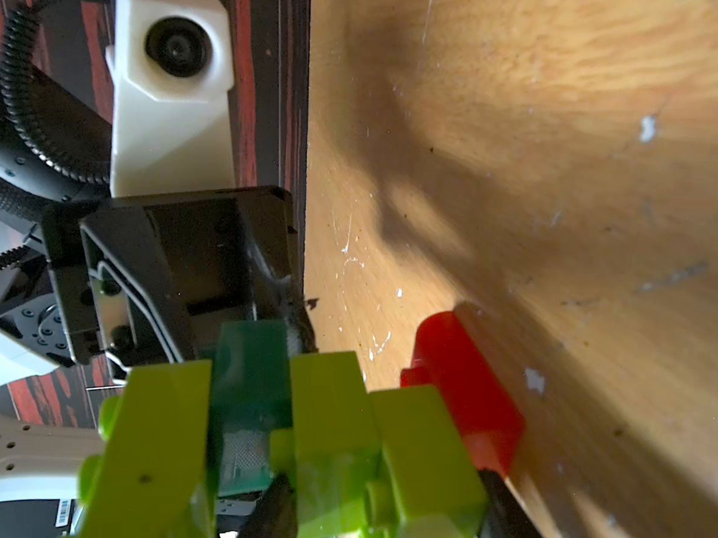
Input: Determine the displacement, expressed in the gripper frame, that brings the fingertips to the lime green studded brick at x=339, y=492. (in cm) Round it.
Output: Estimate: 1 cm left, 1 cm up and 1 cm back.
